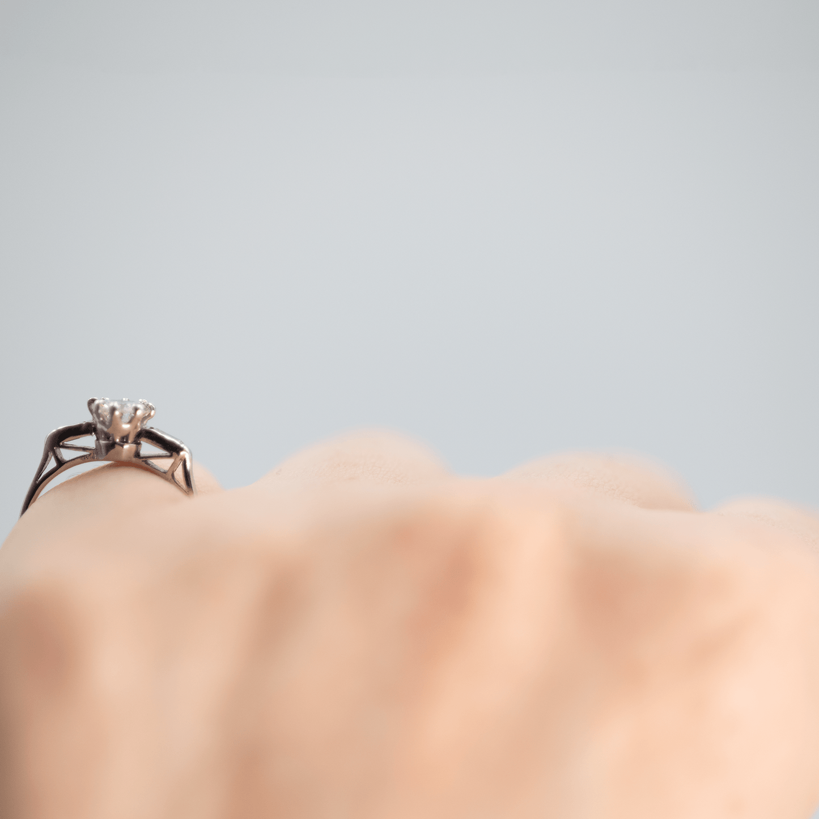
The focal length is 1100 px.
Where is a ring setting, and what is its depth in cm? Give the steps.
Location: (115, 445)
Edges: (42, 450), (182, 442)
Size in the image = sqrt((182 - 42)^2 + (450 - 442)^2) = 140 px
True size: about 1.4 cm
Depth = focal length * true size / size in the image = 1100 * 1.4 / 140 = 11.0 cm
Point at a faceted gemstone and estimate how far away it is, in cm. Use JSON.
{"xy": [124, 408], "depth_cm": 11.1}
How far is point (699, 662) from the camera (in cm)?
9.9
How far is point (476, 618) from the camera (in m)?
0.10
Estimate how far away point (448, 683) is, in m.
0.10
